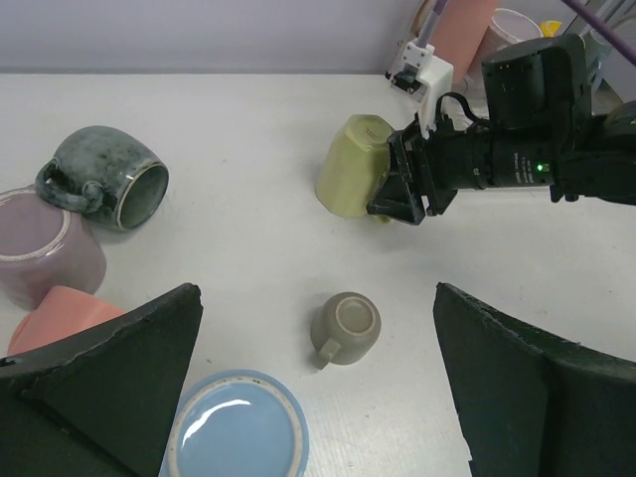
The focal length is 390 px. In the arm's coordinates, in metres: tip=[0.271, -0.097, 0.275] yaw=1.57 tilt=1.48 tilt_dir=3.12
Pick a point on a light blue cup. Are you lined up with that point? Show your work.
Light blue cup: pixel (239, 424)
Going straight down, the gripper lands at: (267, 393)
Gap right in the image ~ -0.018 m
Gap up in the image ~ -0.022 m
Image right, in the arm's axes = (cos(yaw), sin(yaw)) = (cos(1.57), sin(1.57)) = (0.001, 1.000)
Image up, in the arm's axes = (-sin(yaw), cos(yaw)) = (-1.000, 0.001)
Move = gap right * image right + gap up * image up = -0.018 * (0.001, 1.000) + (-0.022) * (-1.000, 0.001) = (0.022, -0.018) m
Target = tip + move = (0.271, -0.097) + (0.022, -0.018) = (0.293, -0.115) m
Length of the move = sqrt(0.022**2 + (-0.018)**2) = 0.028 m
Lined up (within 0.02 m)? 0.028 >= 0.02, so no
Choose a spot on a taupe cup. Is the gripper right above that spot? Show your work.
Taupe cup: pixel (345, 328)
Going straight down, the gripper lands at: (267, 393)
Gap right in the image ~ 0.071 m
Gap up in the image ~ 0.070 m
Image right, in the arm's axes = (cos(yaw), sin(yaw)) = (cos(1.57), sin(1.57)) = (0.001, 1.000)
Image up, in the arm's axes = (-sin(yaw), cos(yaw)) = (-1.000, 0.001)
Move = gap right * image right + gap up * image up = 0.071 * (0.001, 1.000) + 0.070 * (-1.000, 0.001) = (-0.070, 0.071) m
Target = tip + move = (0.271, -0.097) + (-0.070, 0.071) = (0.201, -0.026) m
Length of the move = sqrt((-0.070)**2 + 0.071**2) = 0.100 m
Lined up (within 0.02 m)? 0.100 >= 0.02, so no
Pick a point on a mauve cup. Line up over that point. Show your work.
Mauve cup: pixel (50, 248)
Going straight down, the gripper lands at: (267, 393)
Gap right in the image ~ -0.183 m
Gap up in the image ~ 0.099 m
Image right, in the arm's axes = (cos(yaw), sin(yaw)) = (cos(1.57), sin(1.57)) = (0.001, 1.000)
Image up, in the arm's axes = (-sin(yaw), cos(yaw)) = (-1.000, 0.001)
Move = gap right * image right + gap up * image up = -0.183 * (0.001, 1.000) + 0.099 * (-1.000, 0.001) = (-0.099, -0.183) m
Target = tip + move = (0.271, -0.097) + (-0.099, -0.183) = (0.172, -0.280) m
Length of the move = sqrt((-0.099)**2 + (-0.183)**2) = 0.208 m
Lined up before moving (within 0.02 m)? 0.208 >= 0.02, so no
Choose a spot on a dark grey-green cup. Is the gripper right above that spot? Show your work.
Dark grey-green cup: pixel (102, 174)
Going straight down, the gripper lands at: (267, 393)
Gap right in the image ~ -0.166 m
Gap up in the image ~ 0.178 m
Image right, in the arm's axes = (cos(yaw), sin(yaw)) = (cos(1.57), sin(1.57)) = (0.001, 1.000)
Image up, in the arm's axes = (-sin(yaw), cos(yaw)) = (-1.000, 0.001)
Move = gap right * image right + gap up * image up = -0.166 * (0.001, 1.000) + 0.178 * (-1.000, 0.001) = (-0.178, -0.166) m
Target = tip + move = (0.271, -0.097) + (-0.178, -0.166) = (0.093, -0.263) m
Length of the move = sqrt((-0.178)**2 + (-0.166)**2) = 0.243 m
Lined up (within 0.02 m)? 0.243 >= 0.02, so no
